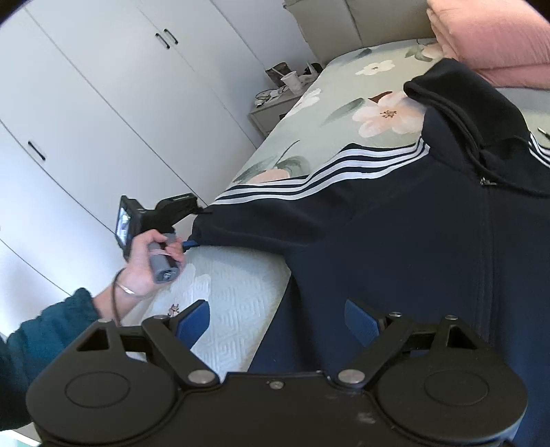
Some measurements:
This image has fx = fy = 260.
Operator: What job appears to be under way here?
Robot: Folding a jacket on a bed
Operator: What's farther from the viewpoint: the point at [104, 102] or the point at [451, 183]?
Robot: point at [104, 102]
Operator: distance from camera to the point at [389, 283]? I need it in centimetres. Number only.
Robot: 25.8
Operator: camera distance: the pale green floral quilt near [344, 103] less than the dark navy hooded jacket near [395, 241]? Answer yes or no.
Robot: No.
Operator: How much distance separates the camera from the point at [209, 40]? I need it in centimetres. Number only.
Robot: 108.9
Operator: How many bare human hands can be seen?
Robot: There is one bare human hand in view.
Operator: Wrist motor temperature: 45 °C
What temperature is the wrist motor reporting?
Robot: 45 °C
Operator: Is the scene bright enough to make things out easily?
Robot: Yes, the scene is brightly and evenly lit.
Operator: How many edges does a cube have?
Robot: Twelve edges
